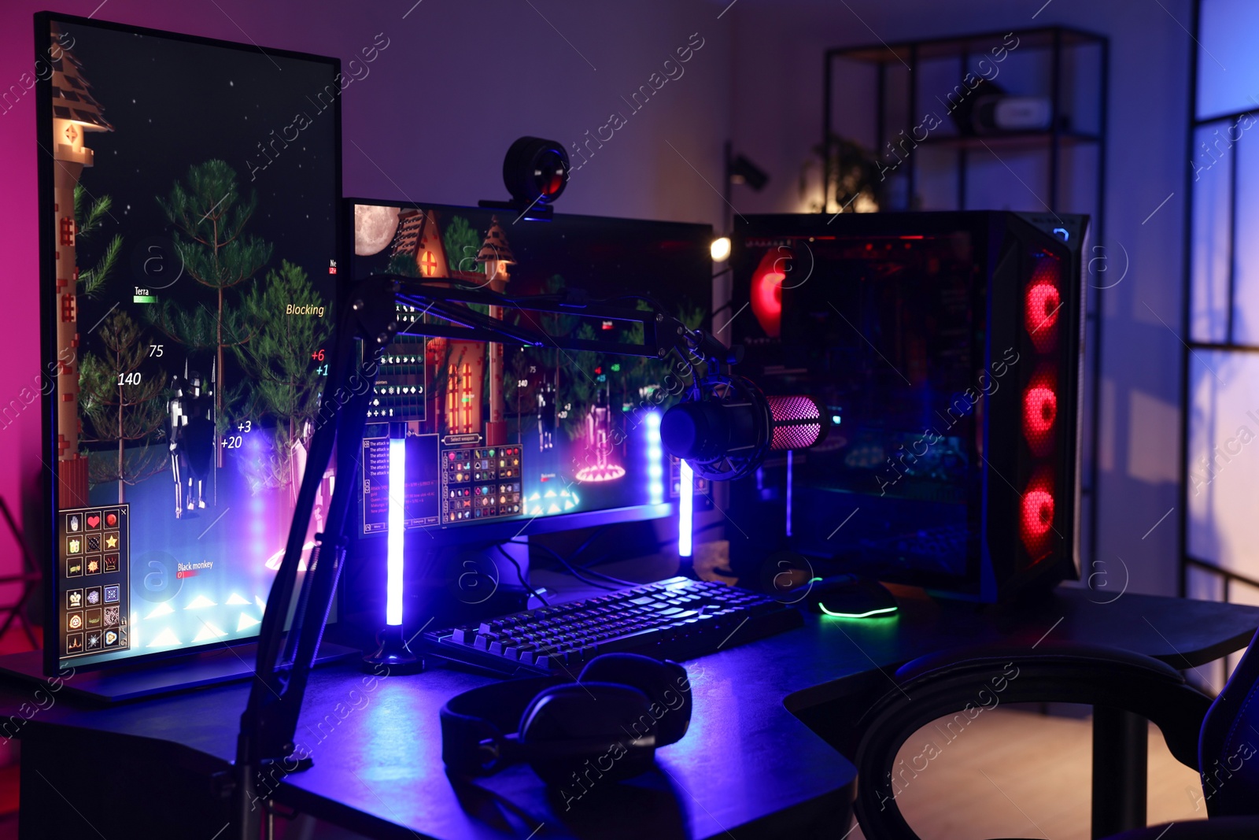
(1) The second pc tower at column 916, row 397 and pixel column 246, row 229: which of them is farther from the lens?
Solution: The second pc tower at column 916, row 397.
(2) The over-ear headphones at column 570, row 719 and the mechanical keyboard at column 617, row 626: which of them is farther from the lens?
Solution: The mechanical keyboard.
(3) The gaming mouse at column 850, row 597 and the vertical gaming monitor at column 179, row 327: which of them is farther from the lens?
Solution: The gaming mouse.
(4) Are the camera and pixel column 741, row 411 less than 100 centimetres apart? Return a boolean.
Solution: False
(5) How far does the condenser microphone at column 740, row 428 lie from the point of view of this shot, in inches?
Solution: 67.7 inches.
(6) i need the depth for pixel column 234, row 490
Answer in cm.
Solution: 166.1 centimetres.
